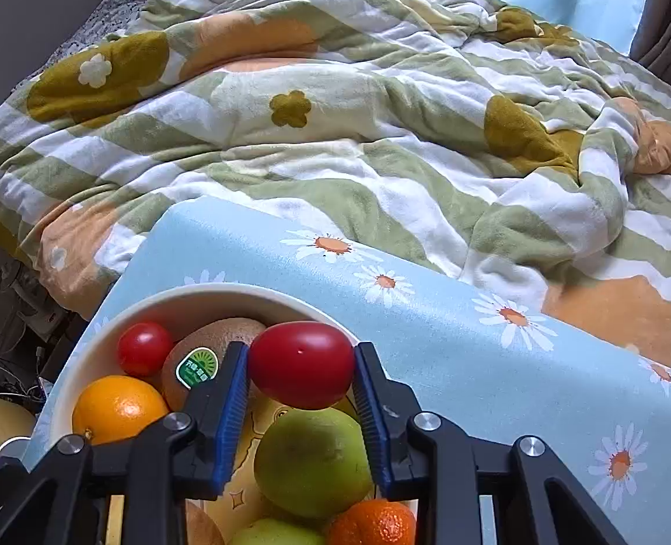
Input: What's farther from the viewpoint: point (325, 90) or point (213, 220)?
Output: Point (325, 90), it's more distant.
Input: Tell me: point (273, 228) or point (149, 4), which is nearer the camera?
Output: Point (273, 228), I think.
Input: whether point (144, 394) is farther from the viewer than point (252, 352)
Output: Yes
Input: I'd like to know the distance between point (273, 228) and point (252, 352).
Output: 5.9 inches
